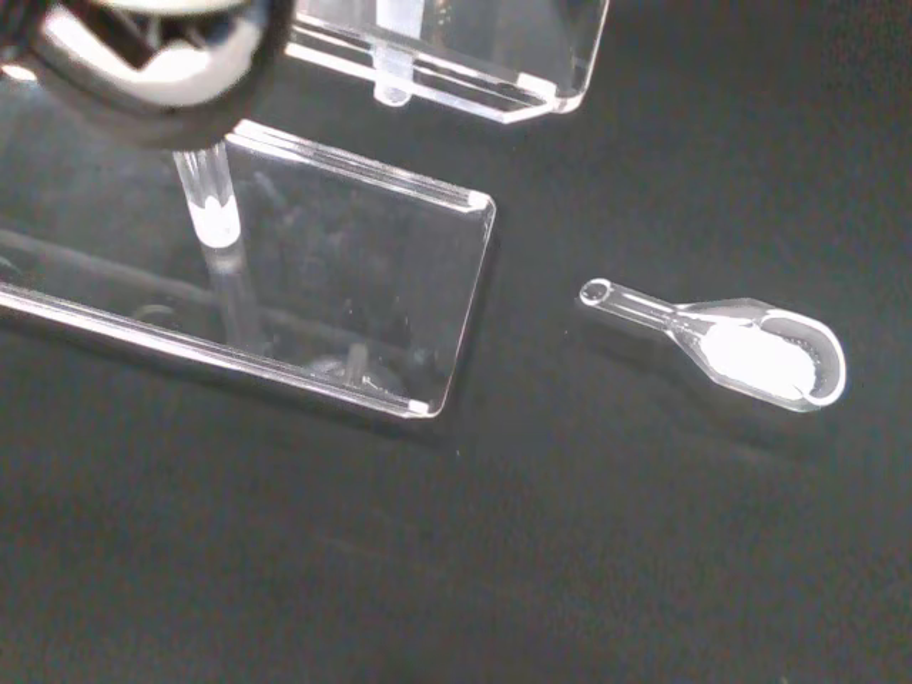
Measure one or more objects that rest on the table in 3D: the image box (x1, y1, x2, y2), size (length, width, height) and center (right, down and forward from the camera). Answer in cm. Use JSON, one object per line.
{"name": "clear plastic scoop", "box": [579, 279, 846, 412], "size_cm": [10.4, 3.3, 2.2], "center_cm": [10.1, -0.2, 33.9]}

